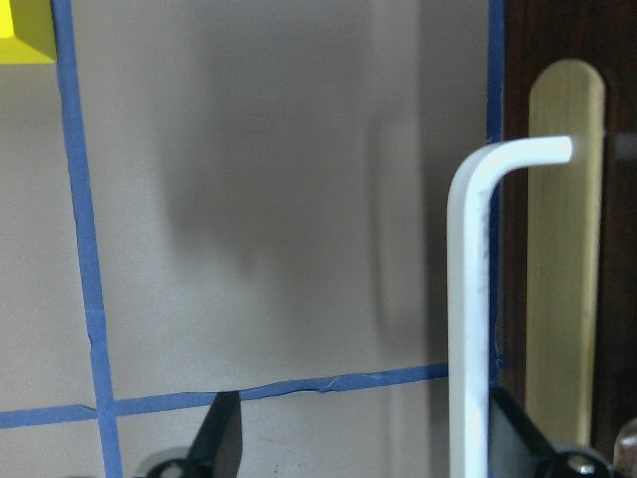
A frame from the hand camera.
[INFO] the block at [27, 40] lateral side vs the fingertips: Left
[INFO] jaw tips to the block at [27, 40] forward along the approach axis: 57 mm
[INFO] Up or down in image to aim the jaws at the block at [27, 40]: Up
